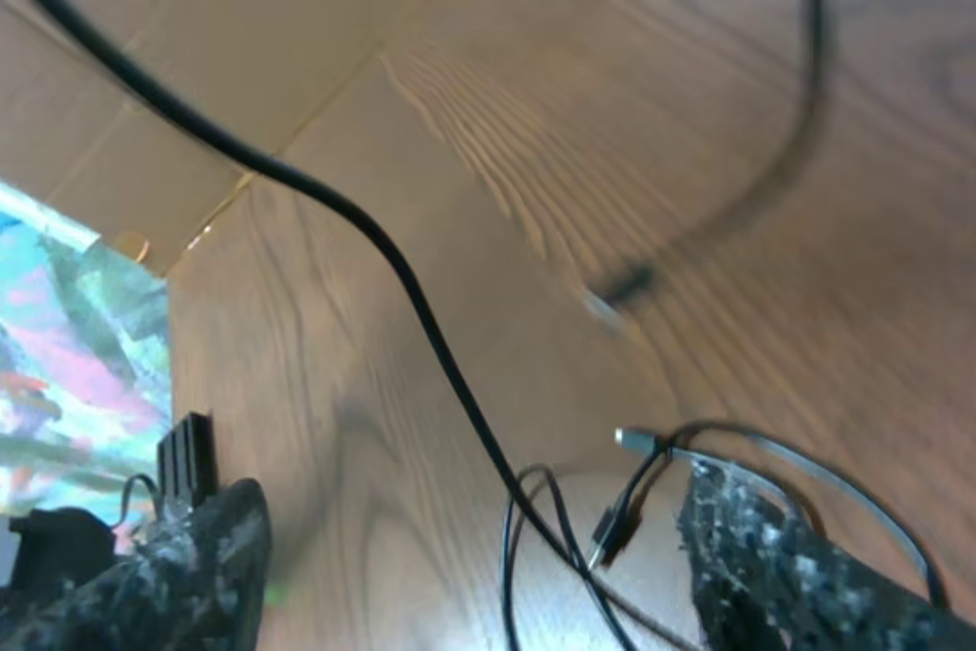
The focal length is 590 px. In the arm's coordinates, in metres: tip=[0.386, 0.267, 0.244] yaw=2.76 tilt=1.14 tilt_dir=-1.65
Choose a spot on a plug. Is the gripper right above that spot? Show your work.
Plug: pixel (613, 532)
Where the gripper would land: below the image
Error right in the image: about -0.061 m
Error up in the image: about 0.069 m
Image right, in the arm's axes = (cos(yaw), sin(yaw)) = (cos(2.76), sin(2.76)) = (-0.928, 0.372)
Image up, in the arm's axes = (-sin(yaw), cos(yaw)) = (-0.372, -0.928)
Move = error right * image right + error up * image up = -0.061 * (-0.928, 0.372) + 0.069 * (-0.372, -0.928) = (0.031, -0.087) m
New position = tip + move = (0.386, 0.267) + (0.031, -0.087) = (0.417, 0.180) m
Length of the move = sqrt(0.031^2 + (-0.087)^2) = 0.092 m
Lined up (within 0.02 m)? 0.092 >= 0.02, so no
